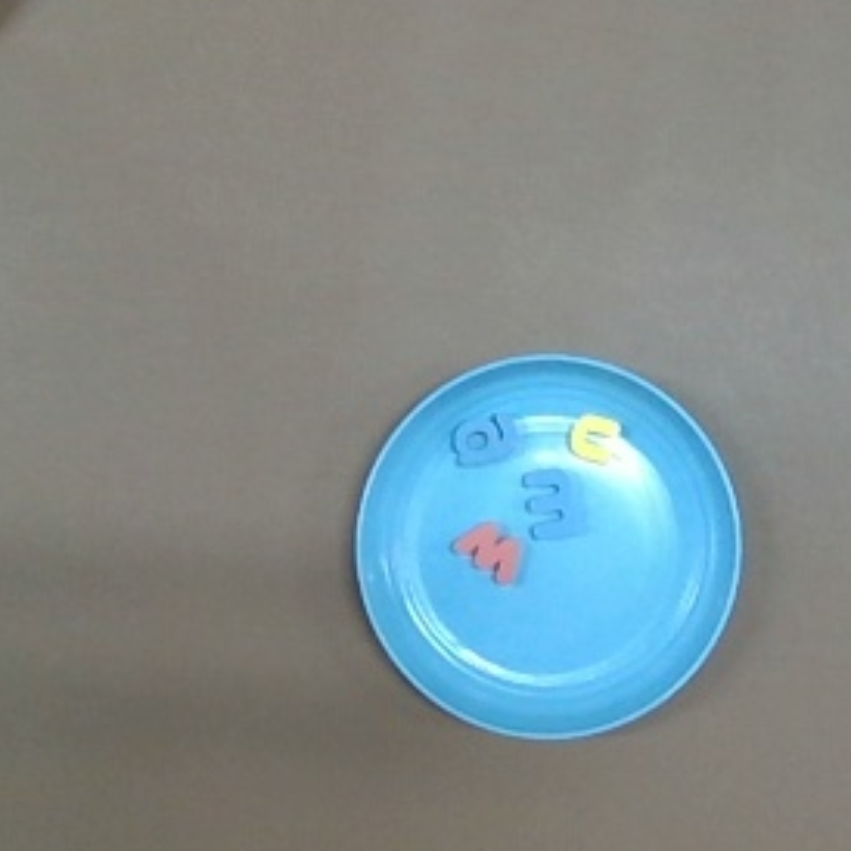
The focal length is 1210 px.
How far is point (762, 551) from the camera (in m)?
0.635
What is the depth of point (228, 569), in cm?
64.0
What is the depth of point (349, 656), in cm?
64.0
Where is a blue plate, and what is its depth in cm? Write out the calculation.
Position in the image: (548, 514)
Endpoints: (358, 548), (740, 548)
Apparent size = 740 - 358 = 382 px
Physical size ~ 19.6 cm
Depth = focal length * physical size / apparent size = 1210 * 19.6 / 382 = 62.1 cm
